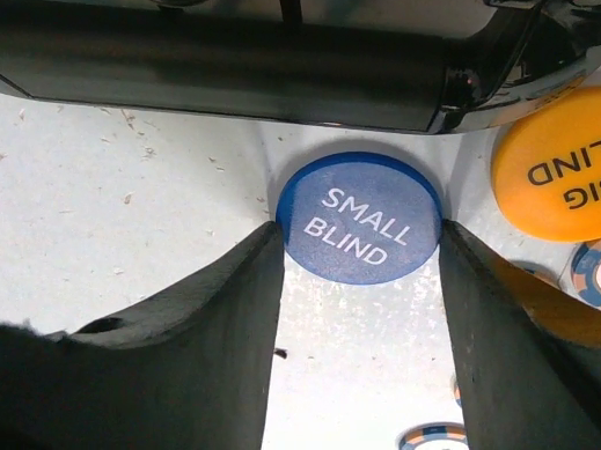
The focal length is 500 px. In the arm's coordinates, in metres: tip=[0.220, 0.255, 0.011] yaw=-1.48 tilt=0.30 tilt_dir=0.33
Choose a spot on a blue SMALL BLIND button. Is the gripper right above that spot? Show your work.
Blue SMALL BLIND button: at (357, 204)
Where the gripper would land: (361, 231)
Gap right in the image ≈ -0.001 m
Gap up in the image ≈ 0.012 m
Image right, in the arm's axes = (cos(yaw), sin(yaw)) = (cos(-1.48), sin(-1.48)) = (0.091, -0.996)
Image up, in the arm's axes = (-sin(yaw), cos(yaw)) = (0.996, 0.091)
Move = gap right × image right + gap up × image up = -0.001 × (0.091, -0.996) + 0.012 × (0.996, 0.091) = (0.012, 0.002) m
Target = tip + move = (0.220, 0.255) + (0.012, 0.002) = (0.232, 0.257) m
Distance to move = √(0.012² + 0.002²) = 0.012 m
Lined up (within 0.02 m)? 0.012 < 0.02, so yes
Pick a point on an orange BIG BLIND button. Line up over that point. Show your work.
Orange BIG BLIND button: at (588, 155)
Where the gripper would land: (361, 231)
Gap right in the image ≈ 0.060 m
Gap up in the image ≈ 0.029 m
Image right, in the arm's axes = (cos(yaw), sin(yaw)) = (cos(-1.48), sin(-1.48)) = (0.091, -0.996)
Image up, in the arm's axes = (-sin(yaw), cos(yaw)) = (0.996, 0.091)
Move = gap right × image right + gap up × image up = 0.060 × (0.091, -0.996) + 0.029 × (0.996, 0.091) = (0.034, -0.057) m
Target = tip + move = (0.220, 0.255) + (0.034, -0.057) = (0.254, 0.198) m
Distance to move = √(0.034² + (-0.057)²) = 0.066 m
Lined up to begin with (within 0.02 m)? 0.066 ≥ 0.02, so no
